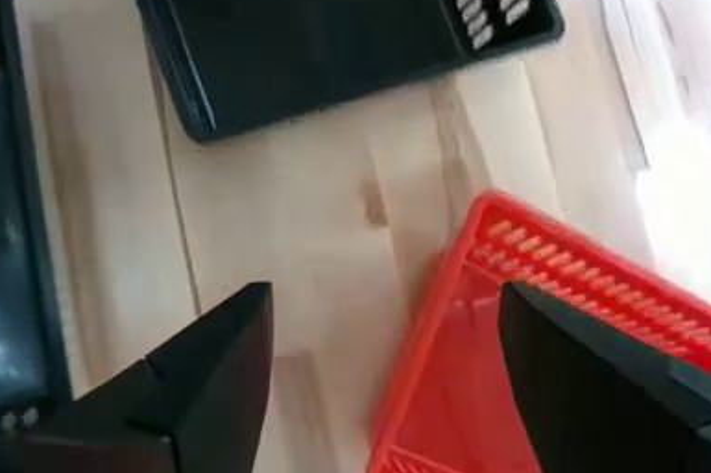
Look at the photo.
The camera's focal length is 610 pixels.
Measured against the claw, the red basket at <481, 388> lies right.
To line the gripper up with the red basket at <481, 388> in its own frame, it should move 4.7 centimeters to the right and 10.4 centimeters down.
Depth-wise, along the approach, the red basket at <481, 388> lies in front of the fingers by 12.1 centimeters.
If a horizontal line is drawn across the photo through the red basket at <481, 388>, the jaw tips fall above it.
